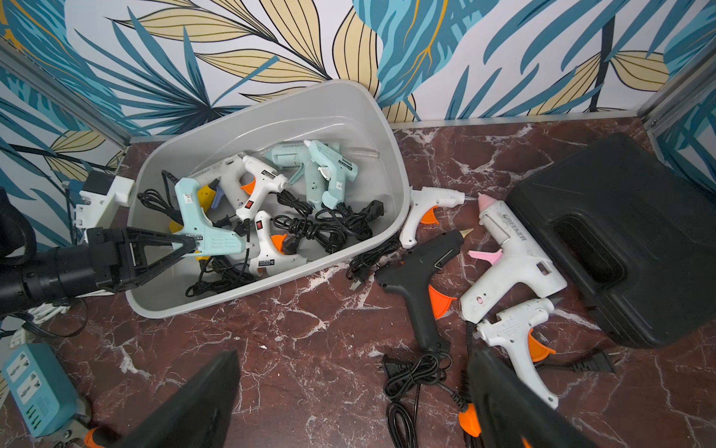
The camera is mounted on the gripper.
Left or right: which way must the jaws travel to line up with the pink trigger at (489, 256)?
Right.
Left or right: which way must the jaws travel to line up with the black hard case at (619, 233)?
Right.
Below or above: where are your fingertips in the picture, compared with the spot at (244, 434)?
Above.
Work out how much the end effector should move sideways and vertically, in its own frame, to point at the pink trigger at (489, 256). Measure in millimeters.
206 millimeters right, 128 millimeters down.
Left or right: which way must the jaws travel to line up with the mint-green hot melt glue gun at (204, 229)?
Left.
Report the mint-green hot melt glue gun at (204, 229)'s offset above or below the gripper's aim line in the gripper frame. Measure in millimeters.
92 millimeters down.
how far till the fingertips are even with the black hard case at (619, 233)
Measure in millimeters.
Around 224 millimeters.
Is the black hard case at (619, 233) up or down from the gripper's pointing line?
Down.
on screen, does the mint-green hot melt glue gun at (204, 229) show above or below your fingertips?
Above.
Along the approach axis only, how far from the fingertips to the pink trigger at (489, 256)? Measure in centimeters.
Around 25.8 centimeters.
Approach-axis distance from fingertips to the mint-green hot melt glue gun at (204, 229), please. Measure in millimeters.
Around 269 millimeters.
